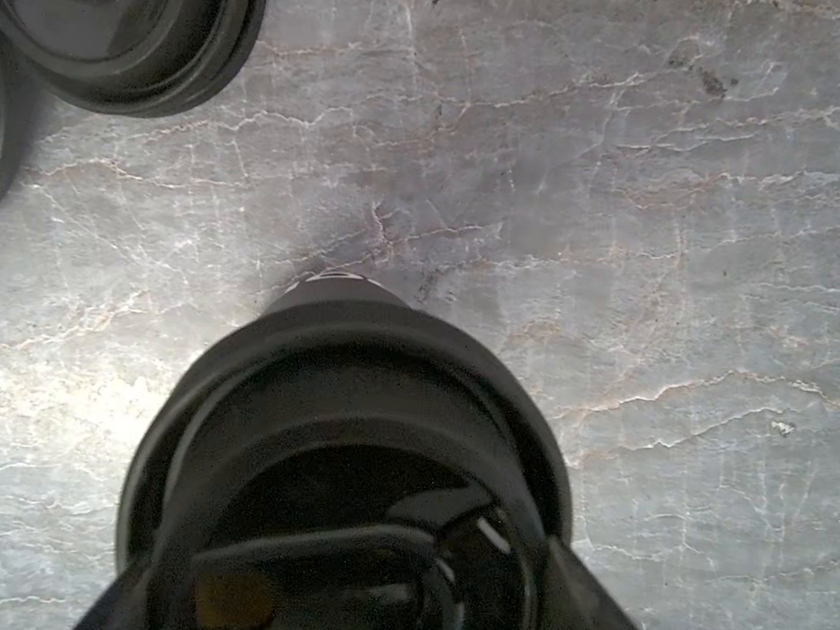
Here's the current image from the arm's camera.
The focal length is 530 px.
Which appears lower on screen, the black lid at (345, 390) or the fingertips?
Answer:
The fingertips are lower in the photo.
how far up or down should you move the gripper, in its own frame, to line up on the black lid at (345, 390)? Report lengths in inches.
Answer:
The up/down move of the end effector in its own frame that lines it up with the black lid at (345, 390) is 1.3 in up.
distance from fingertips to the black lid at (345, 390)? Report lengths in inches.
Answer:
The straight-line distance between the gripper tips and the black lid at (345, 390) is 1.3 in.
